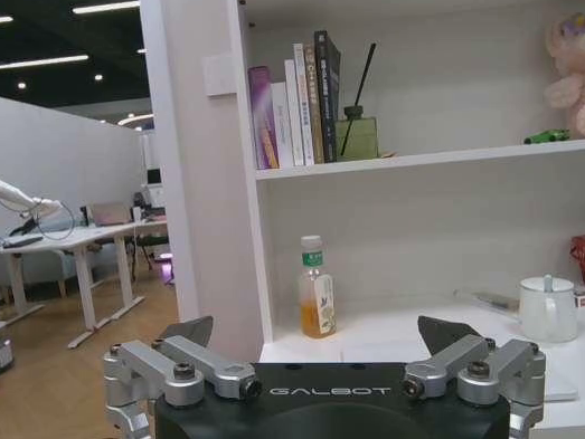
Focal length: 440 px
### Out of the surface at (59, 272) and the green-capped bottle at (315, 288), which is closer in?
The green-capped bottle at (315, 288).

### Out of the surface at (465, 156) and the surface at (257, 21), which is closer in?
The surface at (465, 156).

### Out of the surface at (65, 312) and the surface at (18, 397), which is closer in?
The surface at (18, 397).

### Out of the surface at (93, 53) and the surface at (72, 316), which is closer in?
The surface at (72, 316).

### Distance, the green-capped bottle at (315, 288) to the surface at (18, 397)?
Approx. 7.8 ft.

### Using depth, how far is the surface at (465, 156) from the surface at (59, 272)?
Approx. 15.2 ft.

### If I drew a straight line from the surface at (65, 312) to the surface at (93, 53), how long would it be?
Approx. 13.7 ft.

